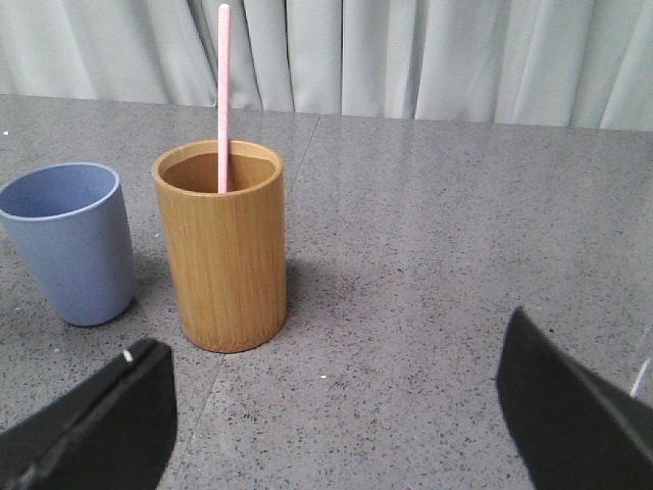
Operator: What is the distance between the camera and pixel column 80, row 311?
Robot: Approximately 36.9 centimeters.
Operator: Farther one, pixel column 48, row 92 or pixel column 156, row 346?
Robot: Pixel column 48, row 92.
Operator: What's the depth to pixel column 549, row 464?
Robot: Approximately 9.4 centimeters.
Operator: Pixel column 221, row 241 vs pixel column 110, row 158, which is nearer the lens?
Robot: Pixel column 221, row 241.
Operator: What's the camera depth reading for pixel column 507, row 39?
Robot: Approximately 67.0 centimeters.
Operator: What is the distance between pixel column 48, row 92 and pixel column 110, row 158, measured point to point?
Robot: Approximately 28.3 centimeters.
